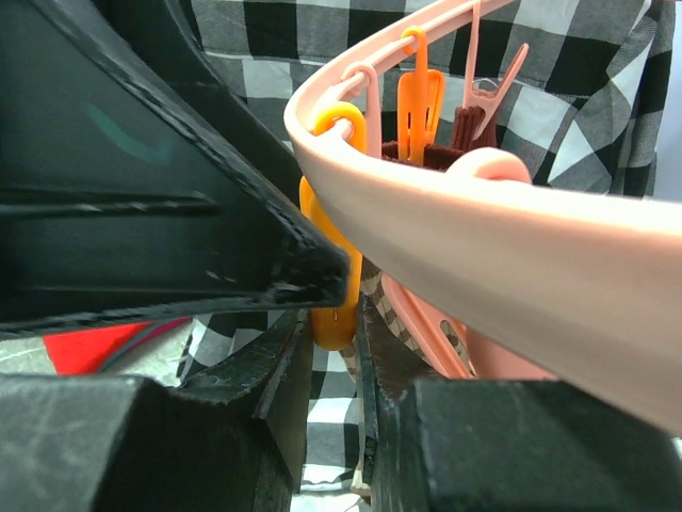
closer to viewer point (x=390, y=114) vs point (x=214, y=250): Point (x=214, y=250).
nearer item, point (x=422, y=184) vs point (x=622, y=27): Point (x=422, y=184).
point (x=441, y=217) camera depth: 6.4 cm.
